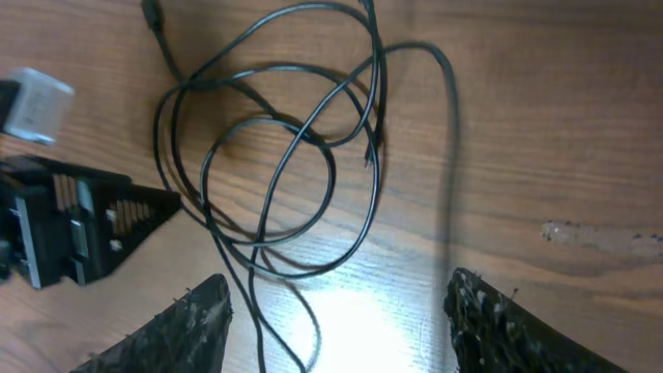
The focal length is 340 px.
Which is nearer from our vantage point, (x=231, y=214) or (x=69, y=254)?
(x=69, y=254)

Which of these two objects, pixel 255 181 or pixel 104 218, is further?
pixel 255 181

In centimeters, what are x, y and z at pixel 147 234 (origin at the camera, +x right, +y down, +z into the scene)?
(-13.5, 3.7, 25.0)

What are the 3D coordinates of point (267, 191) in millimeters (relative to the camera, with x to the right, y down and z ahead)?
(-58, 6, 320)

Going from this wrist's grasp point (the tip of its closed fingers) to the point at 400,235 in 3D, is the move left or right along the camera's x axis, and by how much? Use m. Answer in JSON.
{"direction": "right", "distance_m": 0.061}

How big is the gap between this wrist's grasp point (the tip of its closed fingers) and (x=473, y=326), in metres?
0.038

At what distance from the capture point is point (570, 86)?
24.0 cm

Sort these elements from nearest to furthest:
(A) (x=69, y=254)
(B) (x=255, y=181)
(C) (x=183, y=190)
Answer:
(A) (x=69, y=254) < (B) (x=255, y=181) < (C) (x=183, y=190)

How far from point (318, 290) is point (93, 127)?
31.6 centimetres

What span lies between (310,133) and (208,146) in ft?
0.360

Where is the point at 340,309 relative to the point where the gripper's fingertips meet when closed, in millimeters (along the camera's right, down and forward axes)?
(11, 79, 211)

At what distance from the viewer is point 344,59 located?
28.9cm

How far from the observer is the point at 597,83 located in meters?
0.235

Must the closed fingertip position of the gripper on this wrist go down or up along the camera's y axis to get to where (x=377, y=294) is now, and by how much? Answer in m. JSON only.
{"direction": "down", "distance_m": 0.062}

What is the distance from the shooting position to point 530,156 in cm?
25.1

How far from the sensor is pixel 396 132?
0.919 feet

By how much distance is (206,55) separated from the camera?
0.331m

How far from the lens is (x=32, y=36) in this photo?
1.321 ft

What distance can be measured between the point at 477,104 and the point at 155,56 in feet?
1.041

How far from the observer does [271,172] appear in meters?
0.317

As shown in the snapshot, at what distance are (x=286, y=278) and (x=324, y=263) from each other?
0.134 ft

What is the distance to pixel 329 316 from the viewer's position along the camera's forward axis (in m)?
0.310

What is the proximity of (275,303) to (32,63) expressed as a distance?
0.414 m

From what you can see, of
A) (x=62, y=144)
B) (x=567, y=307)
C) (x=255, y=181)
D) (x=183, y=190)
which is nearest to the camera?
(x=567, y=307)

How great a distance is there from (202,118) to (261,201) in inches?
4.11

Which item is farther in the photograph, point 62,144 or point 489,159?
point 62,144

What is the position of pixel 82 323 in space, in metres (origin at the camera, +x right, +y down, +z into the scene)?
(-0.305, 0.172, 0.412)
